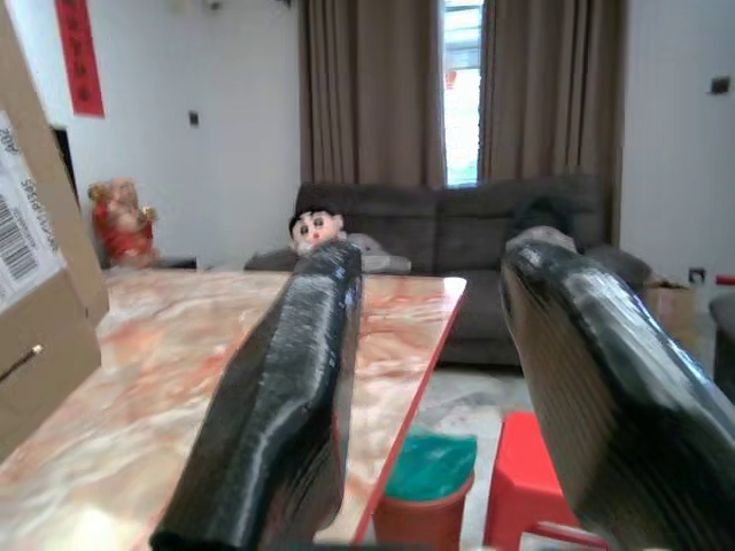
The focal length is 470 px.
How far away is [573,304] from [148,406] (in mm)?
510

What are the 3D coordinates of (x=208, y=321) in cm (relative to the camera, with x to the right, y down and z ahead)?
(-26.2, 9.2, 77.5)

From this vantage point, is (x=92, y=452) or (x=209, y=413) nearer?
(x=209, y=413)

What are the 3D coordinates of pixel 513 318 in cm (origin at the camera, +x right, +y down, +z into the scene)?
(2.9, 1.0, 9.2)

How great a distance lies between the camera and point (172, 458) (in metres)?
0.396

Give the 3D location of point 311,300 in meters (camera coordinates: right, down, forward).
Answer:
(-0.008, 0.005, 0.068)

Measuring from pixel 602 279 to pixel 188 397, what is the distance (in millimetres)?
506

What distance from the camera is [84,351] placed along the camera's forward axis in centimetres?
28.9

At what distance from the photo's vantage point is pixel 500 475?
82.7cm

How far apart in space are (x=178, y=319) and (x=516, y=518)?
67.6 cm

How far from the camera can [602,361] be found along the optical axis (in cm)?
6.0

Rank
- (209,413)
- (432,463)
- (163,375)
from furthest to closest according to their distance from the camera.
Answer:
(432,463), (163,375), (209,413)

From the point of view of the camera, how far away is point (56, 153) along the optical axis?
25.5cm

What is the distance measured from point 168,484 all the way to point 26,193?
0.798 feet

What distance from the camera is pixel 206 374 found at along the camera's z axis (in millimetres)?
560

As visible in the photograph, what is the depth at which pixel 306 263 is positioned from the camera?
0.079 metres

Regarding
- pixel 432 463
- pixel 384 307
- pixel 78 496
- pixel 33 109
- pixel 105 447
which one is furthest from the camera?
pixel 432 463

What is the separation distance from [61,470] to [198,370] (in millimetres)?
196

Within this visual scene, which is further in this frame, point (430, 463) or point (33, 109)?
point (430, 463)

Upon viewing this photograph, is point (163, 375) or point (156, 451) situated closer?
point (156, 451)

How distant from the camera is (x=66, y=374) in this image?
0.908 feet

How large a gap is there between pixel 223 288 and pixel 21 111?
0.788 metres

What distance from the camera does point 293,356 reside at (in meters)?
0.059
